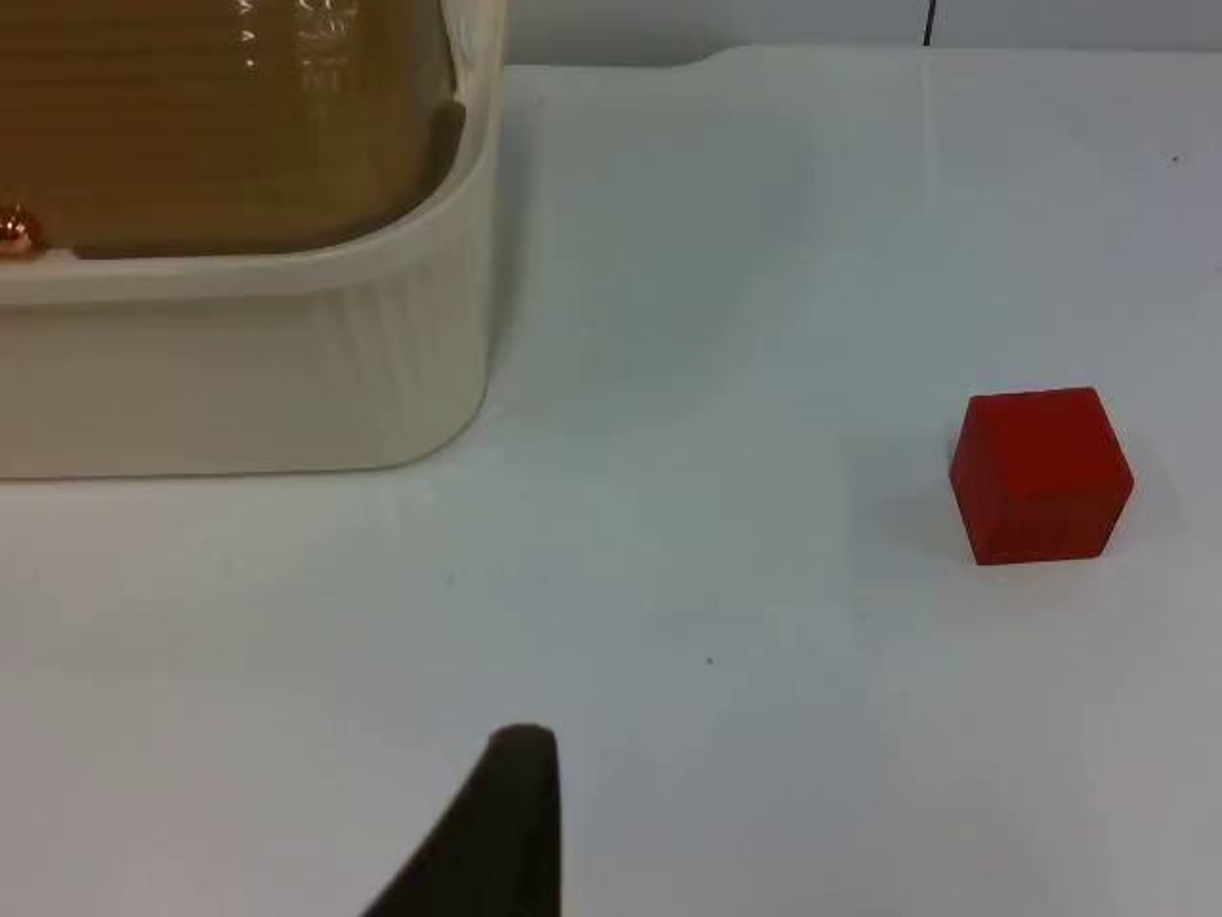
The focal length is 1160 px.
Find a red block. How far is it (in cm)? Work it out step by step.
Location: (1041, 478)
Opposite edges: (953, 483), (1129, 470)
Apparent size = √((1129 - 953)² + (483 - 470)²) = 176 px
Actual size ≈ 6.9 cm
Distance from the camera = focal length × actual size / apparent size = 1160 × 6.9 / 176 = 45.5 cm
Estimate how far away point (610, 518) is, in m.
0.491
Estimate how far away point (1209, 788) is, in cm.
40.3
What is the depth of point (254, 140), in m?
0.400
